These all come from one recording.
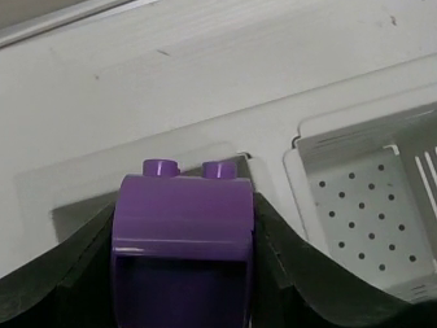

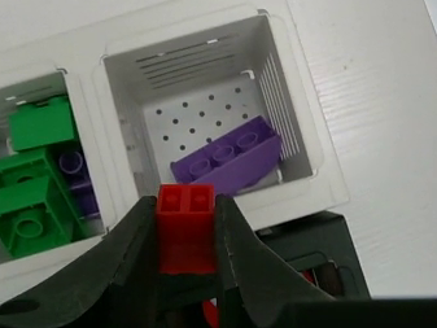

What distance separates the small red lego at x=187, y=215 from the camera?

5.5in

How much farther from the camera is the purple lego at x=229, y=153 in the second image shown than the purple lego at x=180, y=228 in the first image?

7.2in

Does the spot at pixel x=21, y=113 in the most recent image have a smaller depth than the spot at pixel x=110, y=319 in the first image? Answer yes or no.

No

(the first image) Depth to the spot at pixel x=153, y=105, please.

12.7in

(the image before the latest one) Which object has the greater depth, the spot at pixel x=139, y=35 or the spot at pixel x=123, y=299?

The spot at pixel x=139, y=35

